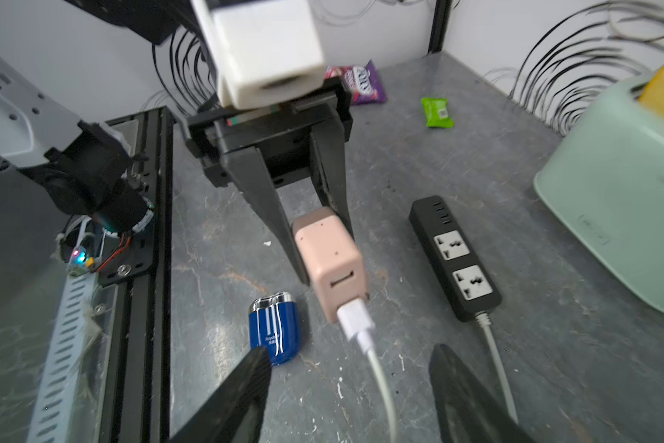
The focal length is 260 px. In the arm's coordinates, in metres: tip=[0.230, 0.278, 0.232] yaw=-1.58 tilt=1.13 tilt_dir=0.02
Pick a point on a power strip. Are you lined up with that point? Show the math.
Power strip: pixel (473, 294)
Where the gripper would land if lowered straight down: (365, 403)
Offset right in the picture ≈ 0.127 m
Offset up in the picture ≈ 0.095 m
Picture right, in the arm's axes = (cos(yaw), sin(yaw)) = (cos(-1.58), sin(-1.58)) = (-0.009, -1.000)
Picture up, in the arm's axes = (-sin(yaw), cos(yaw)) = (1.000, -0.009)
Move = offset right * picture right + offset up * picture up = 0.127 * (-0.009, -1.000) + 0.095 * (1.000, -0.009) = (0.094, -0.128) m
Goal = tip + move = (0.230, 0.278) + (0.094, -0.128) = (0.324, 0.150) m
Distance to move = sqrt(0.094^2 + (-0.128)^2) = 0.159 m
Lined up (within 0.02 m)? 0.159 >= 0.02, so no
